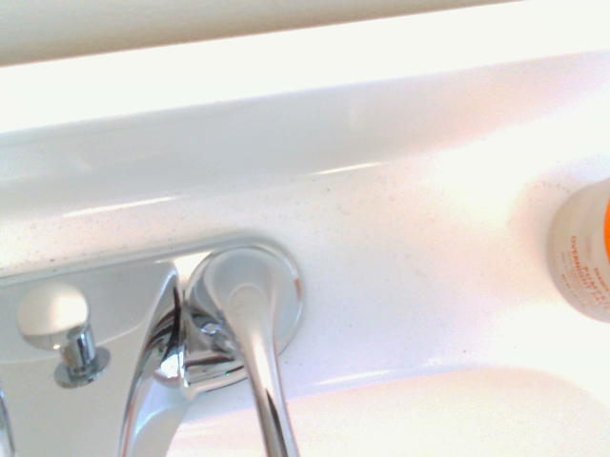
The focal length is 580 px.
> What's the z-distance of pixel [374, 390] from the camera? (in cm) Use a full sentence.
Pixel [374, 390] lies at roughly 21.4 cm from the camera.
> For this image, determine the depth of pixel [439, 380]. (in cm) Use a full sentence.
From where the picture was taken, pixel [439, 380] is about 21.8 cm away.
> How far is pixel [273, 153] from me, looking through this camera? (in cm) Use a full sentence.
The range from the camera to pixel [273, 153] is 22.0 cm.
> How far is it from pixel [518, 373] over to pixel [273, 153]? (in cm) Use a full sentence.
The distance of pixel [518, 373] from pixel [273, 153] is about 12.6 cm.
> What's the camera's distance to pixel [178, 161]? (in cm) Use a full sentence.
Pixel [178, 161] is at a depth of 21.4 cm.
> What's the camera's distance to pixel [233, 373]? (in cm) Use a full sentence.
The distance between the lens and pixel [233, 373] is 20.0 cm.
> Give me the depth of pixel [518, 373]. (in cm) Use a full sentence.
The z-distance from the camera to pixel [518, 373] is 22.2 cm.
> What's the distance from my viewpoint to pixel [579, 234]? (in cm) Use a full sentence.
In camera coordinates, pixel [579, 234] has a depth of 20.9 cm.
